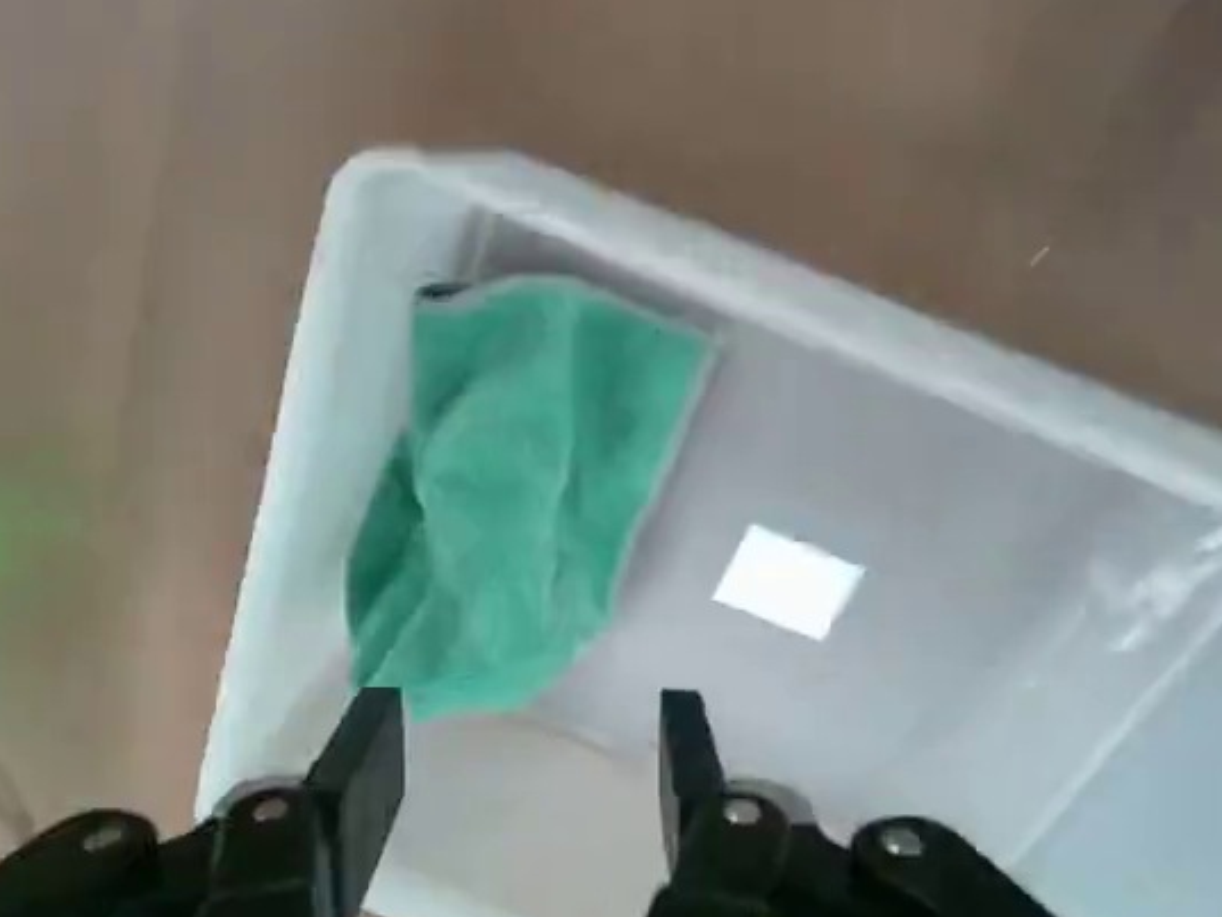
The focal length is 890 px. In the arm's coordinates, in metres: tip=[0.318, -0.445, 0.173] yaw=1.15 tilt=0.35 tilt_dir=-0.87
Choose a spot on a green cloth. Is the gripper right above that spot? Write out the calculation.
Green cloth: pixel (558, 392)
Where the gripper would land: (637, 392)
Offset right in the image ~ -0.025 m
Offset up in the image ~ 0.004 m
Image right, in the arm's axes = (cos(yaw), sin(yaw)) = (cos(1.15), sin(1.15)) = (0.408, 0.913)
Image up, in the arm's axes = (-sin(yaw), cos(yaw)) = (-0.913, 0.408)
Move = offset right * image right + offset up * image up = -0.025 * (0.408, 0.913) + 0.004 * (-0.913, 0.408) = (-0.014, -0.021) m
Target = tip + move = (0.318, -0.445) + (-0.014, -0.021) = (0.304, -0.466) m
Distance to move = sqrt((-0.014)**2 + (-0.021)**2) = 0.025 m
Lined up (within 0.02 m)? 0.025 >= 0.02, so no
